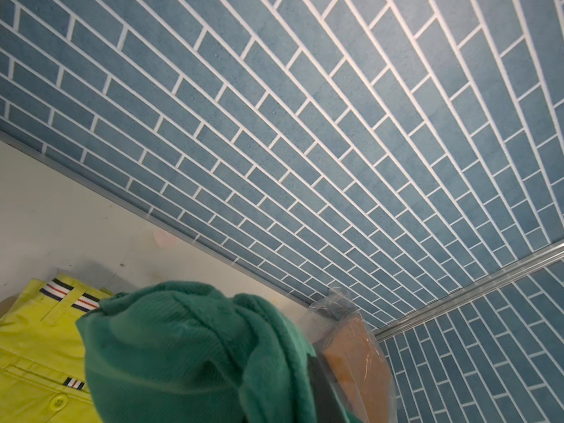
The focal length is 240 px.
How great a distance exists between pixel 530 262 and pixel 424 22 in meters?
0.70

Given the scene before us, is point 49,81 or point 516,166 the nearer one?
point 49,81

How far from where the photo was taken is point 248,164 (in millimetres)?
514

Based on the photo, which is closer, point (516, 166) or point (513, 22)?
point (513, 22)

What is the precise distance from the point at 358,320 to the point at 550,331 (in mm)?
481

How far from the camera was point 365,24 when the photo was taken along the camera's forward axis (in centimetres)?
38.2

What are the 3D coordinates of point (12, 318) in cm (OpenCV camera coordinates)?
(-32.1, 11.9, 28.7)

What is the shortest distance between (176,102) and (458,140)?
54.9 cm

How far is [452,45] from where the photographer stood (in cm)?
39.2

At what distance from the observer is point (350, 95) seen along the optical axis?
1.438ft

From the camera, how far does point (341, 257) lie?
0.68m

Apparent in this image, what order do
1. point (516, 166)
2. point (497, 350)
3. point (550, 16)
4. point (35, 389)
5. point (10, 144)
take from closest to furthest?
point (35, 389) → point (550, 16) → point (10, 144) → point (516, 166) → point (497, 350)

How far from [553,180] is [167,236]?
35.58 inches

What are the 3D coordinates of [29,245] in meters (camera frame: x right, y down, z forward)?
(-0.402, 0.051, 0.391)

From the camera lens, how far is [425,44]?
1.289 feet

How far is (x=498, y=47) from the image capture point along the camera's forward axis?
1.282 ft

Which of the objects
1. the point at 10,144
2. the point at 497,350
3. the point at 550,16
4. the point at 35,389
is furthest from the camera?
the point at 497,350

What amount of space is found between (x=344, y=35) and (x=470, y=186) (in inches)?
16.73

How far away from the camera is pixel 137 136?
0.47m

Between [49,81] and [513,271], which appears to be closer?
[49,81]

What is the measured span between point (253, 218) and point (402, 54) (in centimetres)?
42.6

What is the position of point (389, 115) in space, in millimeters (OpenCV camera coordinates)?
(207, -170, 456)

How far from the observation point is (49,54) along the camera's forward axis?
38.5 centimetres
